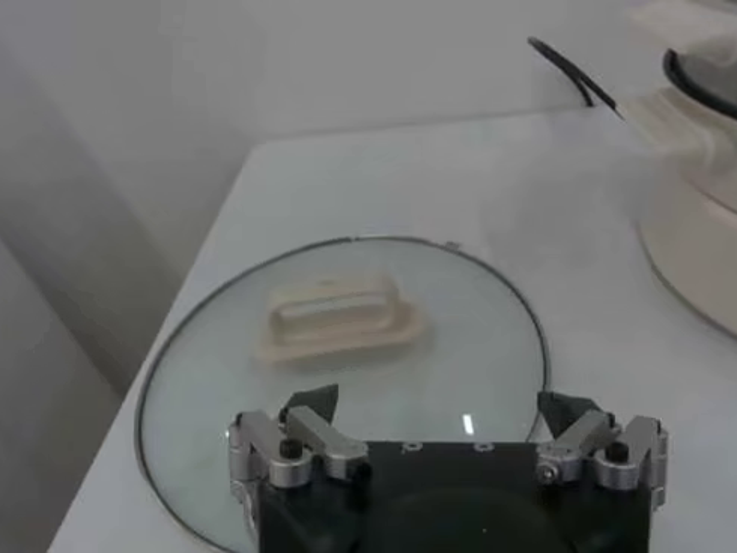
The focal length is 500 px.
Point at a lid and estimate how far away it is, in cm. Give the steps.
Pixel: (445, 386)
Edge pixels: (139, 455), (522, 298)
Apparent span = √((522 − 139)² + (455 − 298)²) = 414 px
Physical span ≈ 28.8 cm
Distance = focal length × physical span ÷ apparent span = 500 × 28.8 ÷ 414 = 34.8 cm
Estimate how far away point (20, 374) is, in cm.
58.4
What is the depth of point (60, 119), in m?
0.623
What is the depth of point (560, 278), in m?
0.415
